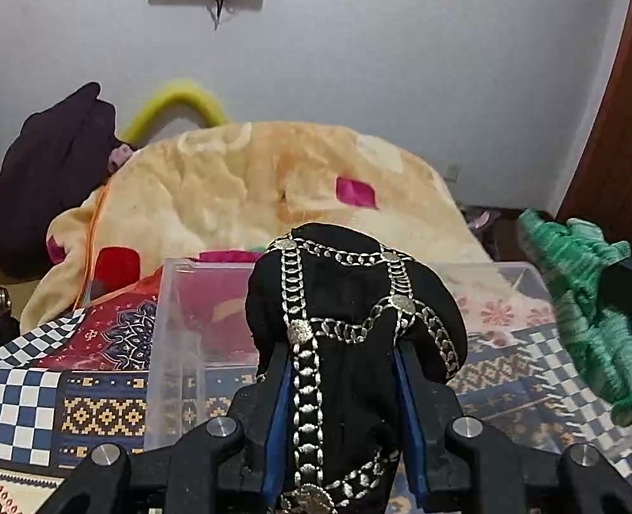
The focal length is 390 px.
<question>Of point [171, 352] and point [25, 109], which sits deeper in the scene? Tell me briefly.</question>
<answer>Looks like point [25, 109].</answer>
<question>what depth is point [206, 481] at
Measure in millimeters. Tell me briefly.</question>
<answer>64 mm, roughly.</answer>
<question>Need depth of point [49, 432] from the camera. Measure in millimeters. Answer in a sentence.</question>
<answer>It's roughly 182 mm from the lens.</answer>
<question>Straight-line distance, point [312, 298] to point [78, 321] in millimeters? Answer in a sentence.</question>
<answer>I get 348 mm.</answer>
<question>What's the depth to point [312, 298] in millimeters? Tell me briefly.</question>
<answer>Maybe 128 mm.</answer>
